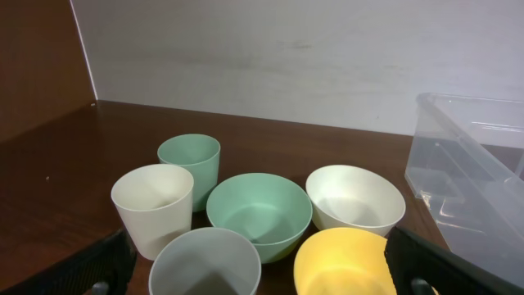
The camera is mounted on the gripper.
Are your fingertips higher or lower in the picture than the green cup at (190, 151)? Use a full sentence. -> The fingertips are lower in the picture.
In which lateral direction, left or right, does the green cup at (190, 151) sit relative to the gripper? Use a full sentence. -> Relative to the gripper, the green cup at (190, 151) is on the left.
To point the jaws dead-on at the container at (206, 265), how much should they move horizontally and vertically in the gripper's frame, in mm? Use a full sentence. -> The gripper should go 48 millimetres to the left and 118 millimetres down.
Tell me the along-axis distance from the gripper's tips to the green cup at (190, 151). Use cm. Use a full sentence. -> For the fingertips to be even with the green cup at (190, 151), the arm must advance 26.0 centimetres.
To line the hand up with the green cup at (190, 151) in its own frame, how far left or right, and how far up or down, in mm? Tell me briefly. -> Move 101 millimetres to the left and 95 millimetres down.
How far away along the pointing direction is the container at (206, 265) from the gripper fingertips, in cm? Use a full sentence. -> In the pointing direction, the distance still to close between the jaws and the container at (206, 265) is 9.0 centimetres.
